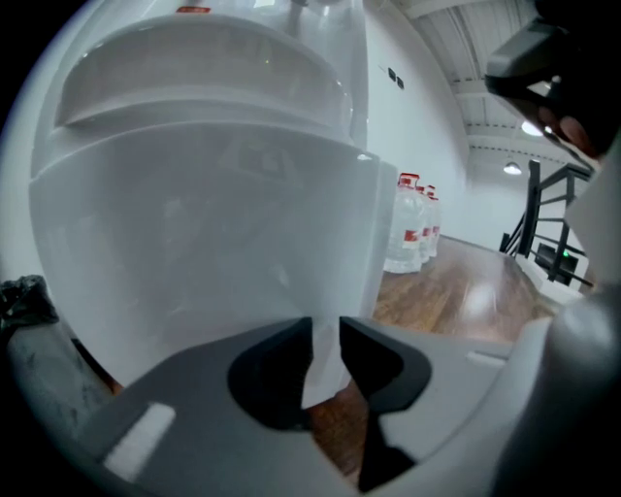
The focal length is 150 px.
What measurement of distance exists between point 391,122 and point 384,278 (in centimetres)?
98.3

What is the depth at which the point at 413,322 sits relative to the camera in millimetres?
398

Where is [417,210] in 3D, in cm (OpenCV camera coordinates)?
(53.7, -19.0, 65.9)

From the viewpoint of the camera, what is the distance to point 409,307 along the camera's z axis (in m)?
0.471

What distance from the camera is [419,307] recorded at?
46.6 centimetres

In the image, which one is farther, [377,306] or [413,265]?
[413,265]

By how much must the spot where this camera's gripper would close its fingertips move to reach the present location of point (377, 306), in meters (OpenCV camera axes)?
(0.221, 0.164, 0.374)

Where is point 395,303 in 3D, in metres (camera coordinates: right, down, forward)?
(0.307, 0.217, 0.495)

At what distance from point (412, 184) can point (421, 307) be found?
0.642 meters

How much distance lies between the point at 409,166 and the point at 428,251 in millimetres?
668

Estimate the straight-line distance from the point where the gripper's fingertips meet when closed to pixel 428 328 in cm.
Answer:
48.9

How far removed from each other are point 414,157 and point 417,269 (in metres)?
0.921

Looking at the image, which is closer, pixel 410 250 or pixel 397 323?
pixel 397 323

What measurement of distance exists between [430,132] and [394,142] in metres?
0.940

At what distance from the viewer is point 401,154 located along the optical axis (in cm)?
83.5

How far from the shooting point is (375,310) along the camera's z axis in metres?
0.466

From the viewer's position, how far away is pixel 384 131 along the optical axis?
0.703 metres

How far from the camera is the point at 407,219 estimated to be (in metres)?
0.663

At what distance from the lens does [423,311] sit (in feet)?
1.457

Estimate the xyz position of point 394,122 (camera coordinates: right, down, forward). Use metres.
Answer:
(0.535, -0.834, 0.732)

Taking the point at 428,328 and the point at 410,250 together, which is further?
the point at 410,250

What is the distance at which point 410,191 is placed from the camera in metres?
0.674

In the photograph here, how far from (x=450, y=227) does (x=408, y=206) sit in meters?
2.151
